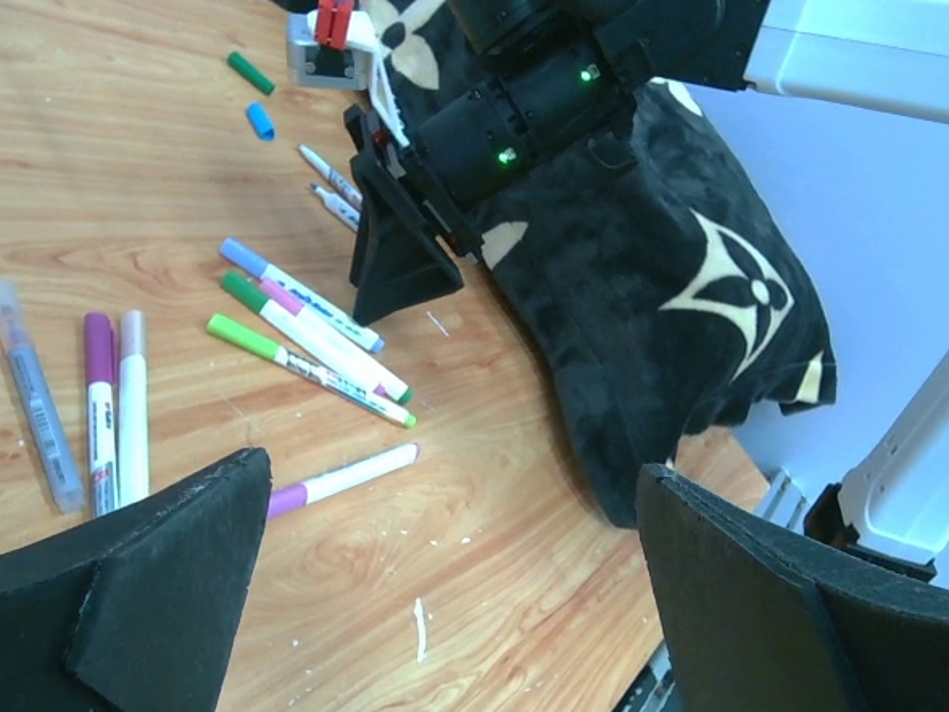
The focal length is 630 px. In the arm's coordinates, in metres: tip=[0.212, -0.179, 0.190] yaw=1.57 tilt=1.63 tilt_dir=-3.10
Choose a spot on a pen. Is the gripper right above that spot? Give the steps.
Pen: pixel (0, 293)
Spot straight below the gripper: (194, 685)
Error right in the picture ≈ -0.142 m
Error up in the picture ≈ 0.141 m
Picture right, in the arm's axes = (cos(yaw), sin(yaw)) = (cos(1.57), sin(1.57)) = (0.001, 1.000)
Picture up, in the arm's axes = (-sin(yaw), cos(yaw)) = (-1.000, 0.001)
Move = error right * picture right + error up * picture up = -0.142 * (0.001, 1.000) + 0.141 * (-1.000, 0.001) = (-0.141, -0.142) m
Target = tip + move = (0.212, -0.179) + (-0.141, -0.142) = (0.071, -0.321) m
Distance to move = sqrt((-0.141)^2 + (-0.142)^2) = 0.200 m
Lined up (within 0.02 m)? 0.200 >= 0.02, so no
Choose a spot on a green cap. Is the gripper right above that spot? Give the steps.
Green cap: pixel (223, 326)
Spot straight below the gripper: (194, 685)
Error right in the picture ≈ -0.045 m (measured parallel to the ground, though from here the point appears right of the landing spot)
Error up in the picture ≈ 0.185 m
Picture right, in the arm's axes = (cos(yaw), sin(yaw)) = (cos(1.57), sin(1.57)) = (0.001, 1.000)
Picture up, in the arm's axes = (-sin(yaw), cos(yaw)) = (-1.000, 0.001)
Move = error right * picture right + error up * picture up = -0.045 * (0.001, 1.000) + 0.185 * (-1.000, 0.001) = (-0.185, -0.045) m
Target = tip + move = (0.212, -0.179) + (-0.185, -0.045) = (0.027, -0.224) m
Distance to move = sqrt((-0.185)^2 + (-0.045)^2) = 0.190 m
Lined up (within 0.02 m)? 0.190 >= 0.02, so no
